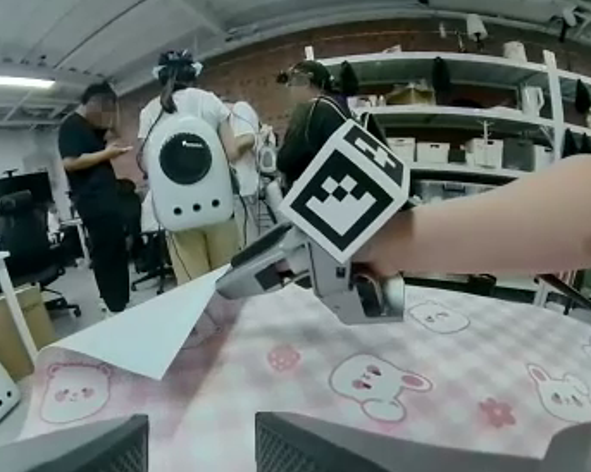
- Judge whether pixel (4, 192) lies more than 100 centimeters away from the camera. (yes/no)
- Yes
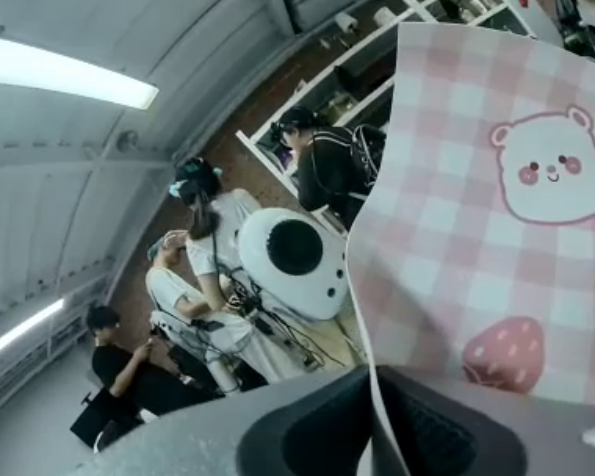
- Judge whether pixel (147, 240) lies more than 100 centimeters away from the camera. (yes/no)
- Yes
